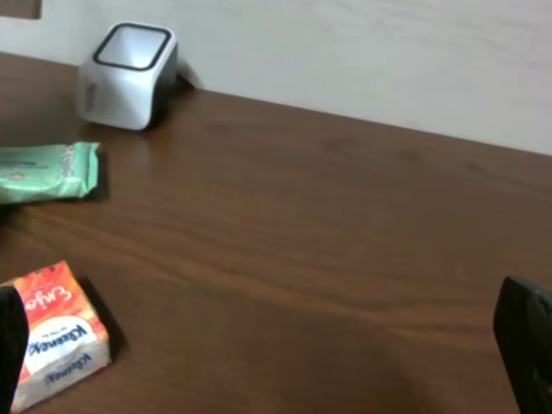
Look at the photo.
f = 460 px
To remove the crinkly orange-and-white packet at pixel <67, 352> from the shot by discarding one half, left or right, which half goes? Left.
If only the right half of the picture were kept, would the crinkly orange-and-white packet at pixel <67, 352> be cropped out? Yes.
